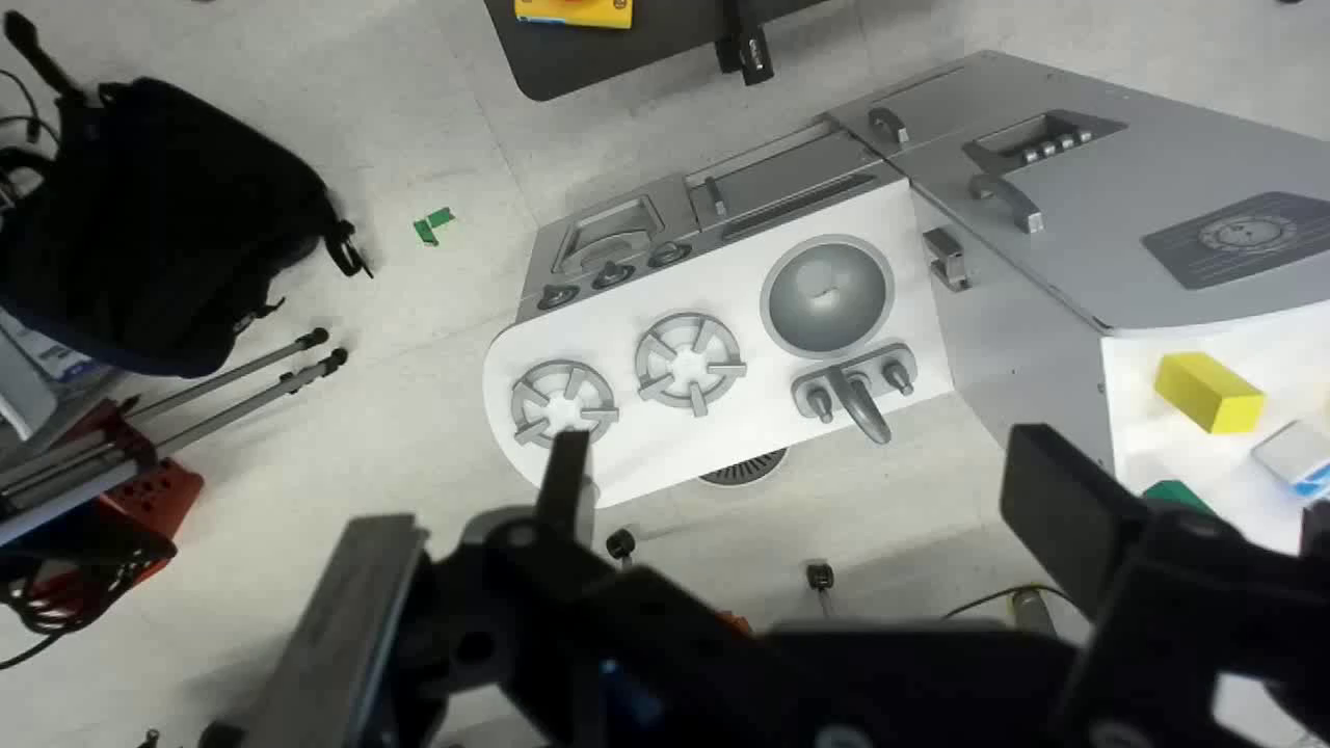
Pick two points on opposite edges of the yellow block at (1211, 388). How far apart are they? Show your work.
Physical span: about 4.2 cm
Edges: (1191, 418), (1226, 368)
Span in pixels = sqrt((1226 - 1191)^2 + (418 - 368)^2) = 61 px
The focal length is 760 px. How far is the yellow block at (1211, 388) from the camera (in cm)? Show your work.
Depth = focal length * physical span / span in pixels = 760 * 4.2 / 61 = 52.3 cm
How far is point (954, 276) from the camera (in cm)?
80.6
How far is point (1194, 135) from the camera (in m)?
0.733
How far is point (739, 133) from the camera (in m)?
1.304
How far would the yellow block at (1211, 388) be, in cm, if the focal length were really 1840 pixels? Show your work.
Depth = focal length * physical span / span in pixels = 1840 * 4.2 / 61 = 126.7 cm
